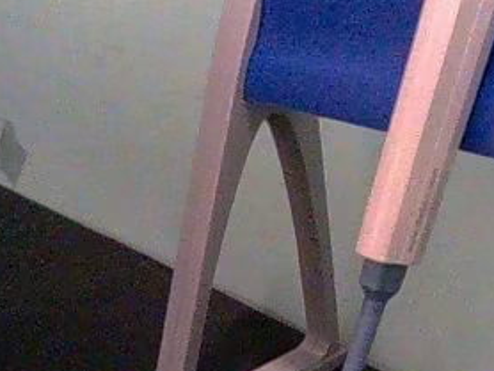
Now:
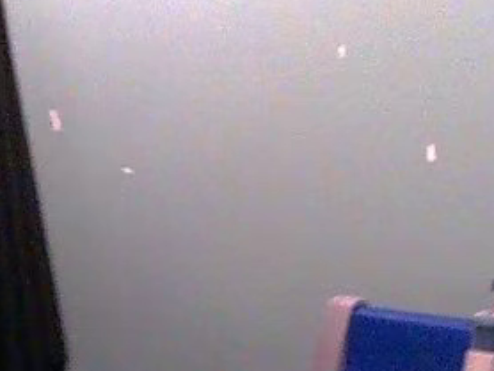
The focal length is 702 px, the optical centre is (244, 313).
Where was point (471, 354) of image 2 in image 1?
out of view
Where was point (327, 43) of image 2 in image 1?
out of view
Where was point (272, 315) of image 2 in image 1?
[168, 7]
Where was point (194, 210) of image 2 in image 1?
out of view
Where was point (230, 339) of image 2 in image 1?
[116, 43]
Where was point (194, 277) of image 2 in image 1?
out of view
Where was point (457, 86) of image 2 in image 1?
out of view
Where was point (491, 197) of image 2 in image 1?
out of view
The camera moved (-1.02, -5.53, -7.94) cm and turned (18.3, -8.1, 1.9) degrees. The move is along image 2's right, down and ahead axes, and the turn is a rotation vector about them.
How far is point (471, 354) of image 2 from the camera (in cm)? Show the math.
Match in image 1: out of view, so can't triangulate
Depth ≈ 32.8 cm
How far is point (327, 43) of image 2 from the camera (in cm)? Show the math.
Match in image 1: out of view, so can't triangulate
Depth ≈ 55.2 cm
